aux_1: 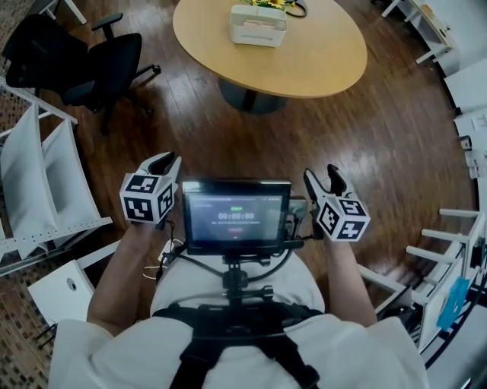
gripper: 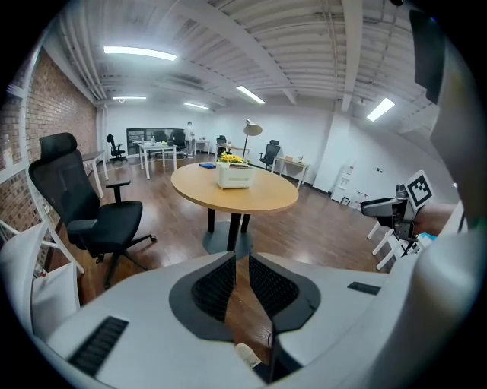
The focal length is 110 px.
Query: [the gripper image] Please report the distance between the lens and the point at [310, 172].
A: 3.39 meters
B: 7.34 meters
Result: A
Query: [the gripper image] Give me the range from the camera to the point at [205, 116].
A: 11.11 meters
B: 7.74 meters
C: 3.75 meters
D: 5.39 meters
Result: D
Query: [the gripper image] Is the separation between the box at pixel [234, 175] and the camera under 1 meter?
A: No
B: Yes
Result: B
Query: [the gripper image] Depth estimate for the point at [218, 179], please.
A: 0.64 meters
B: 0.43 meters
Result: A
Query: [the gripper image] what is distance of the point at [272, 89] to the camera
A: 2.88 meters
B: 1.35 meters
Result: A
